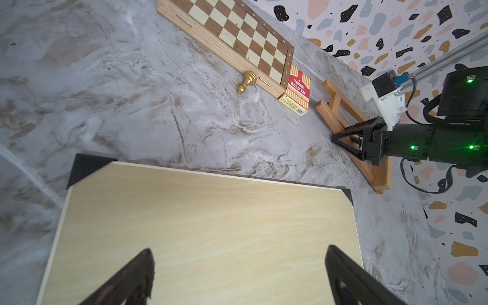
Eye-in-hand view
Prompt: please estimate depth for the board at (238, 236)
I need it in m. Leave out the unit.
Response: 0.231

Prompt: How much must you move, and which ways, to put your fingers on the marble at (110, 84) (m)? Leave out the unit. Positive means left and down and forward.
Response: 0.155, -0.071, 0.157

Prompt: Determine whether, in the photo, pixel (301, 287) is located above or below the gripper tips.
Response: below

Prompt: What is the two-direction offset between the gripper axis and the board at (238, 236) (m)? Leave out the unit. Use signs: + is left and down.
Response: 0.004, 0.104

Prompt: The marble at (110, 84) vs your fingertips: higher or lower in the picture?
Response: higher

